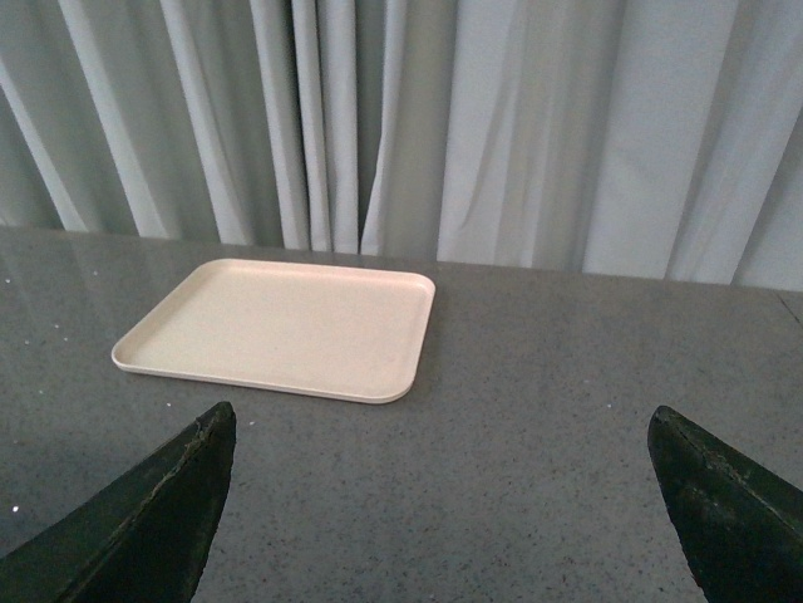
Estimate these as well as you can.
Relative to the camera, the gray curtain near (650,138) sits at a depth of fifty-three centimetres.
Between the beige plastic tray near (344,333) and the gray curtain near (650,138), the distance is thirty-nine centimetres.
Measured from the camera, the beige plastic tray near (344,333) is fifty-four centimetres away.
